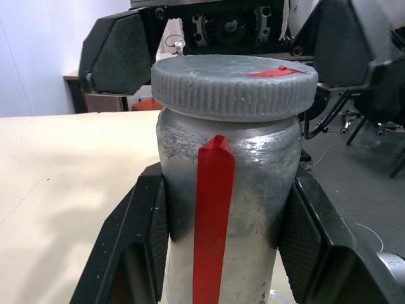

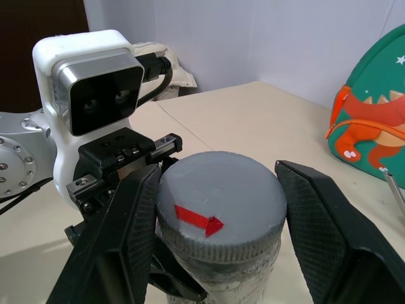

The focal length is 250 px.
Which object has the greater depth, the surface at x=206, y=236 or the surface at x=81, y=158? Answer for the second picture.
the surface at x=81, y=158
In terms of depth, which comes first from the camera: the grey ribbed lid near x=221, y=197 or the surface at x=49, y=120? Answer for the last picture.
the grey ribbed lid near x=221, y=197
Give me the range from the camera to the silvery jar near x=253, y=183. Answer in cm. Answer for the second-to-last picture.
6.4 cm
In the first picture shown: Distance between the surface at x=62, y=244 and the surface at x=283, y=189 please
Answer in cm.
31.5 cm
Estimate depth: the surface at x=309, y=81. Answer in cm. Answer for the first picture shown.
6.1 cm
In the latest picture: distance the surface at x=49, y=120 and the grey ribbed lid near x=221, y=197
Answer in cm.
11.9 cm
